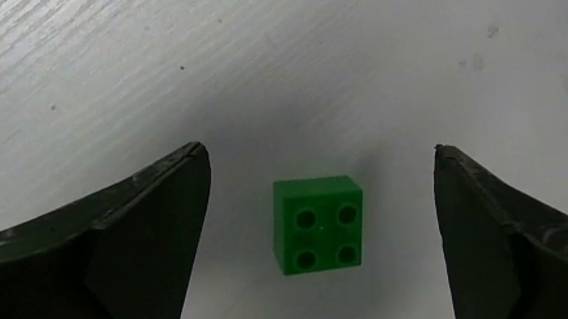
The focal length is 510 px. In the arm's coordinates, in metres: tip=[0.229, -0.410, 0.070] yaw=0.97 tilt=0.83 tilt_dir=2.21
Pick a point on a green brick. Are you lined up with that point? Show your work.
Green brick: pixel (318, 225)
Where the gripper would land, going straight down: (276, 125)
Error right in the picture ~ 0.012 m
Error up in the picture ~ -0.037 m
Picture right, in the arm's axes = (cos(yaw), sin(yaw)) = (cos(0.97), sin(0.97)) = (0.565, 0.825)
Picture up, in the arm's axes = (-sin(yaw), cos(yaw)) = (-0.825, 0.565)
Move = error right * picture right + error up * picture up = 0.012 * (0.565, 0.825) + (-0.037) * (-0.825, 0.565) = (0.037, -0.011) m
Target = tip + move = (0.229, -0.410) + (0.037, -0.011) = (0.266, -0.421) m
Length of the move = sqrt(0.037**2 + (-0.011)**2) = 0.039 m
Lined up (within 0.02 m)? 0.039 >= 0.02, so no
